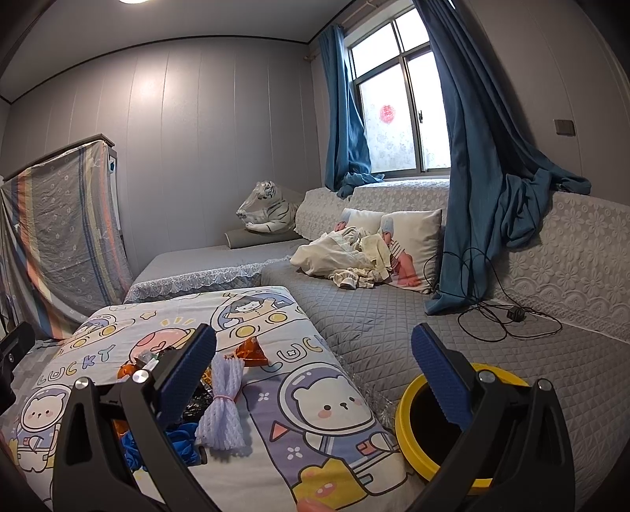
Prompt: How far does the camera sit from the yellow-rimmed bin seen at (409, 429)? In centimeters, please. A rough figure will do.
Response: About 24 centimeters from the camera.

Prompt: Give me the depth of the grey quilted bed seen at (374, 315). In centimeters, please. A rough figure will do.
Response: Depth: 80 centimeters.

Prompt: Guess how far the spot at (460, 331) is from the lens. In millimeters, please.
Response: Looks like 632 millimeters.

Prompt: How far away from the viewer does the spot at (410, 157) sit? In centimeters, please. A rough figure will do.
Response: 173 centimeters.

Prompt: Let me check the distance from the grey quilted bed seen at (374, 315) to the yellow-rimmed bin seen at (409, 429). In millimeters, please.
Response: roughly 568 millimeters

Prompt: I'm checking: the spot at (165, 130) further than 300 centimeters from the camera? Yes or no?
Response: no

